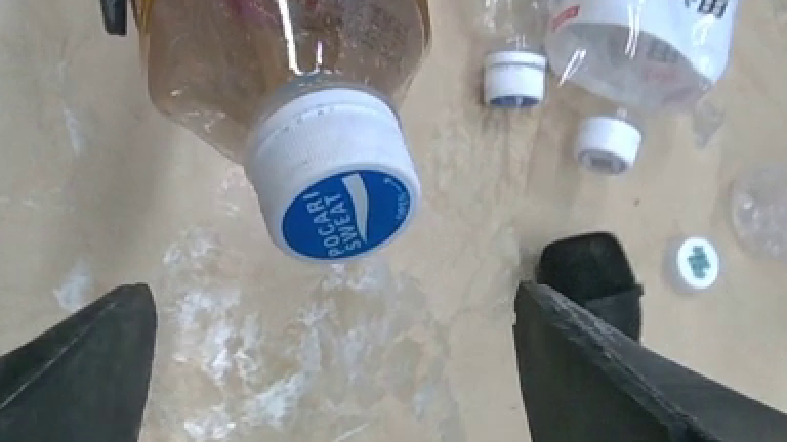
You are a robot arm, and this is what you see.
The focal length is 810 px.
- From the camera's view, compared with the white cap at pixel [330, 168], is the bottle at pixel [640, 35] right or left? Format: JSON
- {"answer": "right"}
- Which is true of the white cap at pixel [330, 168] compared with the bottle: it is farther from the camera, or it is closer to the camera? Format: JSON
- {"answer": "closer"}
